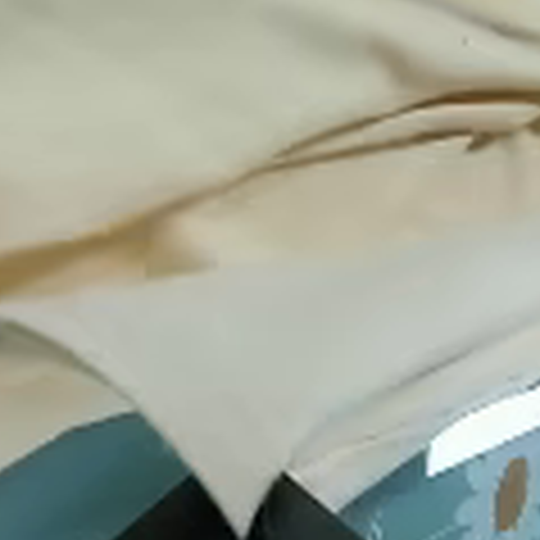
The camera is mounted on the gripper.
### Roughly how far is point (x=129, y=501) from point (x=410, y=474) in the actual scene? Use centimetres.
approximately 17 cm

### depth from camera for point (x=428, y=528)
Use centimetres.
approximately 47 cm

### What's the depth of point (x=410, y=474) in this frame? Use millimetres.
approximately 449 mm

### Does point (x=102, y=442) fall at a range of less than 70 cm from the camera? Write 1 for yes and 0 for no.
1

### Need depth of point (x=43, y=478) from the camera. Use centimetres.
approximately 29 cm

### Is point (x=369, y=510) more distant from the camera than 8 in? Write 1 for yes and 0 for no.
1

